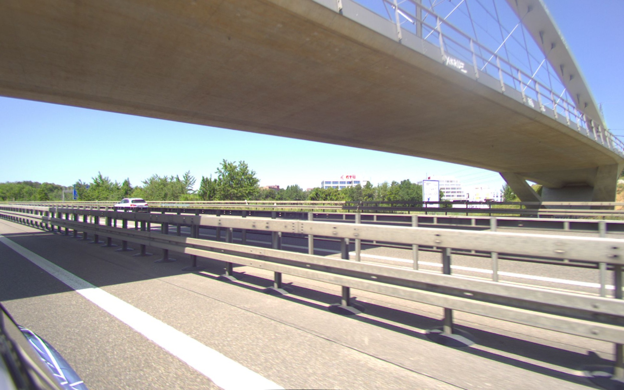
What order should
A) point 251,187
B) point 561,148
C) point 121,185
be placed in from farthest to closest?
point 121,185 > point 251,187 > point 561,148

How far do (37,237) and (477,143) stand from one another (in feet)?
83.4

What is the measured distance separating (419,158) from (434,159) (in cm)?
219

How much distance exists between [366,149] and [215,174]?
82.3 feet

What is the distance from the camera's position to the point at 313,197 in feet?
106

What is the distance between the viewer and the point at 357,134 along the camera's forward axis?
19909 mm

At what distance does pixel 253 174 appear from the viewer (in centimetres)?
4446

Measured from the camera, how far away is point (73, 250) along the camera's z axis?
9.68m

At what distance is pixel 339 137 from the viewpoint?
67.2ft

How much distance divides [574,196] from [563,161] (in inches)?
905

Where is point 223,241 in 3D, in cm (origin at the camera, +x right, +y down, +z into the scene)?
(-307, 172, 1193)

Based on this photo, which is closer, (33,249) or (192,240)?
(33,249)

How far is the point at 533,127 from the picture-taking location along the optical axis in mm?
18036

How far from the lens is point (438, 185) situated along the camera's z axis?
44278mm

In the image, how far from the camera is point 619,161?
98.4 feet

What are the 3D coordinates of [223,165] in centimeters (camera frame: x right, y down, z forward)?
(-1075, -356, 4159)

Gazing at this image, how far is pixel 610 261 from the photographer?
2455 millimetres

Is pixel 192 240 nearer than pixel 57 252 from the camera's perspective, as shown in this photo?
No

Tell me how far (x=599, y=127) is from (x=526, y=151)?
4.87 meters

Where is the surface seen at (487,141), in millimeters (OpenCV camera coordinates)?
(12289, -3498, 22144)

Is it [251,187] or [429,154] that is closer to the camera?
[429,154]

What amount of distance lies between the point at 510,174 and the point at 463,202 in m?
22.6

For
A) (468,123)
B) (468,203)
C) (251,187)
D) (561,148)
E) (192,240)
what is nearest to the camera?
(192,240)
